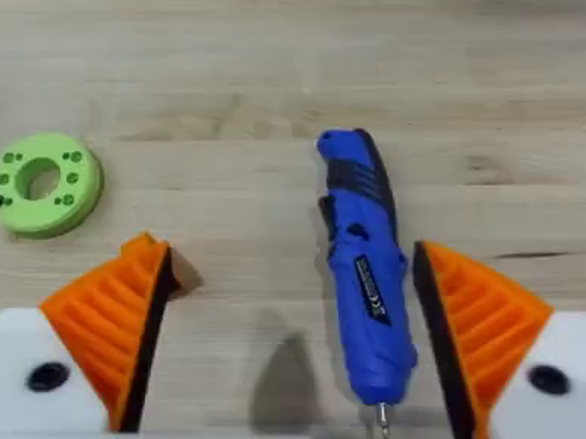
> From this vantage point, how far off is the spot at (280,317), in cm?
41.0
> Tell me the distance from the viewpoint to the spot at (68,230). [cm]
44.2
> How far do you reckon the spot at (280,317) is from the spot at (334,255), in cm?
6.5
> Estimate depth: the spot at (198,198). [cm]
44.9
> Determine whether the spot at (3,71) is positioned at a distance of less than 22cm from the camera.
no
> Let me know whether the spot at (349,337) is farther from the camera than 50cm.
no
